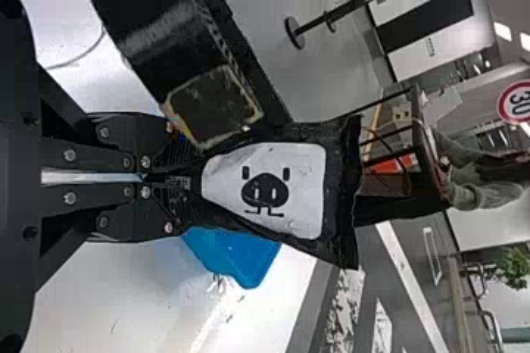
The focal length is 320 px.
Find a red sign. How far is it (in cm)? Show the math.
Location: (523, 99)
Opposite edges: (523, 80), (523, 122)
Apparent span = 122 − 80 = 42 px
Actual span ≈ 41.6 cm
Depth = focal length × actual span ÷ apparent span = 320 × 41.6 ÷ 42 = 317.0 cm
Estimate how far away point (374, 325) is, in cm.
280.8
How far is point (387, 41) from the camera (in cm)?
655.7
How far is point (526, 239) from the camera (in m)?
6.513
